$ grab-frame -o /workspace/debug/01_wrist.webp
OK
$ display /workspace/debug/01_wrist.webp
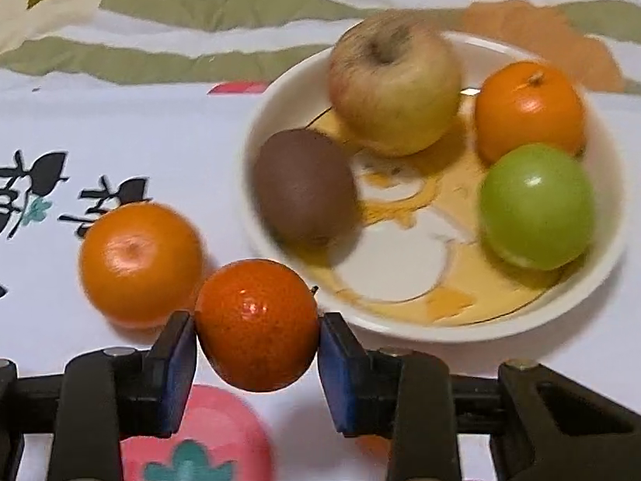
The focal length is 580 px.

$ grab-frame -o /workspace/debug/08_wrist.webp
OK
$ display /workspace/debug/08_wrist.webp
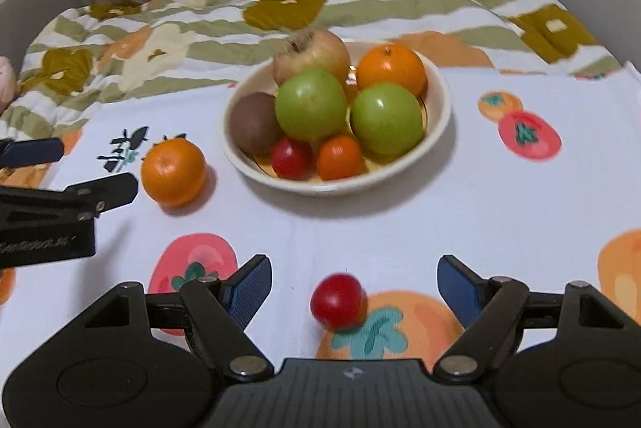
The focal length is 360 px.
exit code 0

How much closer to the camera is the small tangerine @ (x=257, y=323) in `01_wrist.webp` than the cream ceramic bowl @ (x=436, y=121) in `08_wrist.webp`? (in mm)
148 millimeters
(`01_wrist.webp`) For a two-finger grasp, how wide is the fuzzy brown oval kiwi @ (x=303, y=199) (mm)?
49 millimeters
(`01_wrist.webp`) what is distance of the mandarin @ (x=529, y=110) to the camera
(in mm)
257 millimeters
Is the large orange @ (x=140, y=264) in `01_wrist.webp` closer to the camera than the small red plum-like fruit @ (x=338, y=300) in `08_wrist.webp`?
no
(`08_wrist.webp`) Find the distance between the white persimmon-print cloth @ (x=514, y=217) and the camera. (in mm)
243 millimeters
